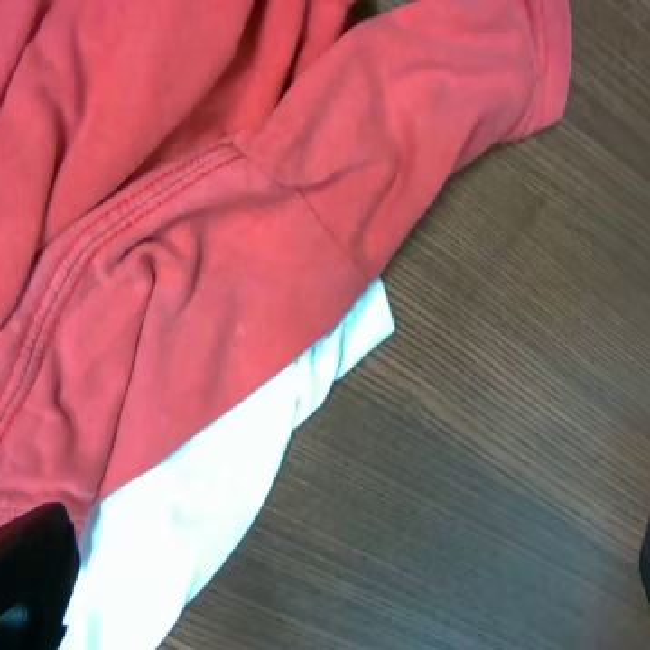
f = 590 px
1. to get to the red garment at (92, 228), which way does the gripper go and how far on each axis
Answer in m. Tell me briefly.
Head 0.081 m left, 0.021 m up and 0.100 m forward.
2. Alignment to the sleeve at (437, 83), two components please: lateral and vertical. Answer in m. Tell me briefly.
Roughly 0.025 m right and 0.059 m up.
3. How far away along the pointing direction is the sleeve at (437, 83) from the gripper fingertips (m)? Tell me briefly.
0.140 m or so.
